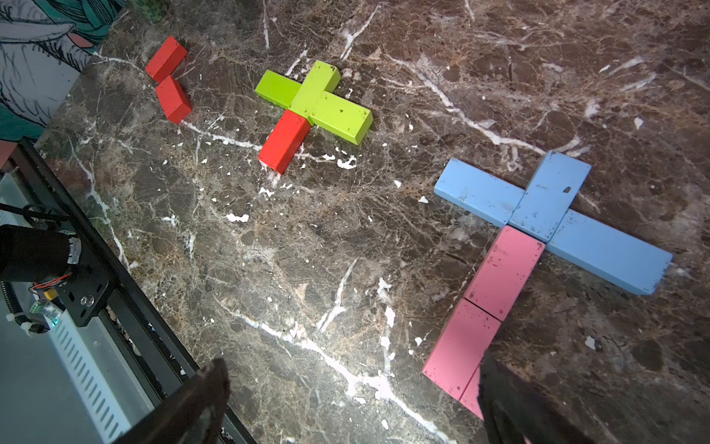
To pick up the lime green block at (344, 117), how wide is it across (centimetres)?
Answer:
I'd say 3.3 cm.
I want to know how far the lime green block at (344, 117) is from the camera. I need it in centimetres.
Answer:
The depth is 24.8 cm.
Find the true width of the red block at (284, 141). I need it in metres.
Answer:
Somewhere near 0.034 m.
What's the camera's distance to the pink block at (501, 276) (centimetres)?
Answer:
About 18.2 cm from the camera.
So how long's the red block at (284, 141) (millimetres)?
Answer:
Estimated 60 mm.
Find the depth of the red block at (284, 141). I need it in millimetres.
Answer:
Its depth is about 265 mm.
